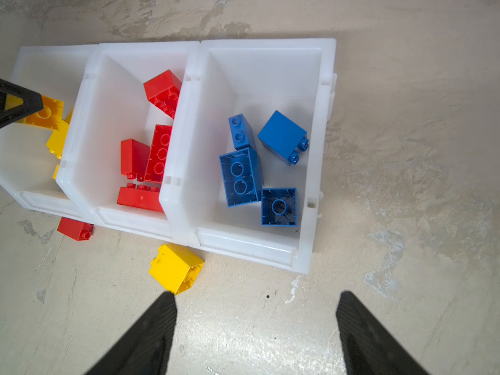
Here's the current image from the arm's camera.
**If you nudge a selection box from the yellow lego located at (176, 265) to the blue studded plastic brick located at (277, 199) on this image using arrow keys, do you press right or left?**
right

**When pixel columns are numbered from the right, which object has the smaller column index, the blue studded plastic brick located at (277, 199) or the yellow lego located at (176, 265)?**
the blue studded plastic brick

